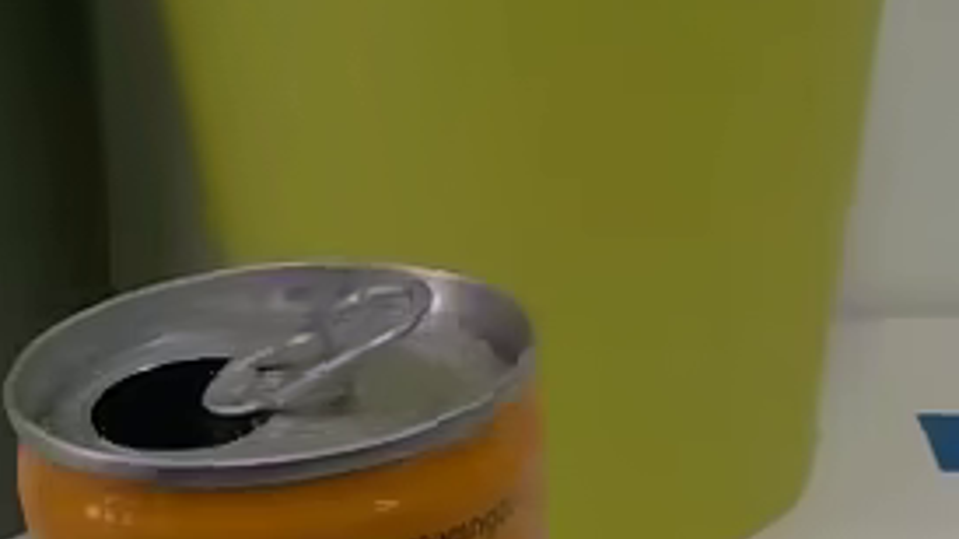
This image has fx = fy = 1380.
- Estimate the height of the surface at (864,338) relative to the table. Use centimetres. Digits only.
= 0.0
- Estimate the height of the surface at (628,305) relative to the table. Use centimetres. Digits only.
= 7.3
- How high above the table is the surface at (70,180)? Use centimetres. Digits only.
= 9.0
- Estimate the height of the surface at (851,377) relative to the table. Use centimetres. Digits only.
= 0.0
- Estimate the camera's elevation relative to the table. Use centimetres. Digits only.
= 18.0
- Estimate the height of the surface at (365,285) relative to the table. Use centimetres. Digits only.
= 13.1
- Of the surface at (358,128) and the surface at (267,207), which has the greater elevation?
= surface at (358,128)
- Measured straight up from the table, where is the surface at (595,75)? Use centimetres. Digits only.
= 12.6
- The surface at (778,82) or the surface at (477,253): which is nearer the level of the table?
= surface at (477,253)
